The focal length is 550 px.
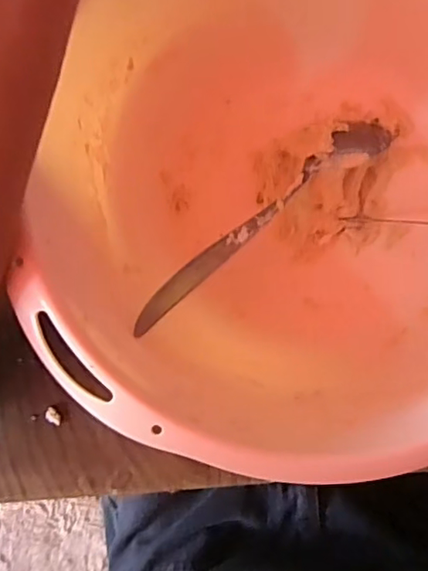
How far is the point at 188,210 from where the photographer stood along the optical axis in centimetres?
30.6

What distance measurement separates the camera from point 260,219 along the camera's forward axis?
259mm

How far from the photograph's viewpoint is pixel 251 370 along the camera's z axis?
26.9 cm

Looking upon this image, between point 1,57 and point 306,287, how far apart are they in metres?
0.200

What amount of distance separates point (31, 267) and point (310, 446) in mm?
124

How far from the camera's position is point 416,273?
0.295 meters

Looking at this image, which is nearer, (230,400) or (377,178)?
(230,400)

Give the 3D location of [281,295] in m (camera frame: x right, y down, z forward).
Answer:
(0.040, 0.005, 0.303)

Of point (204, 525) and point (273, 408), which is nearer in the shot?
point (273, 408)

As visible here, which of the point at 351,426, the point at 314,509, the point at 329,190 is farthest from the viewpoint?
the point at 314,509

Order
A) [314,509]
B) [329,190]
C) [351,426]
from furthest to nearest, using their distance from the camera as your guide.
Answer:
[314,509] → [329,190] → [351,426]

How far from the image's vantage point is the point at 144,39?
0.851ft

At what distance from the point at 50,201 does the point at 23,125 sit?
60mm

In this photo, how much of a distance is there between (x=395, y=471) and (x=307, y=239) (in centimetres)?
13.6

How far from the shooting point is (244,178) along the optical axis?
0.304m

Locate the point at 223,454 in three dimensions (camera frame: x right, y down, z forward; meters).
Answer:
(0.006, 0.061, 0.208)

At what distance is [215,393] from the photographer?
237 mm

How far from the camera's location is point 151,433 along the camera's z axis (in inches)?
8.35

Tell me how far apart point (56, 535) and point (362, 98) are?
3.319ft

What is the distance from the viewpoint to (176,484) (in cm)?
31.0

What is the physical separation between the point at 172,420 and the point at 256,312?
10.3cm

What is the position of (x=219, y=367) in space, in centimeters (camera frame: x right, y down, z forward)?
(0.5, 3.7, 25.9)
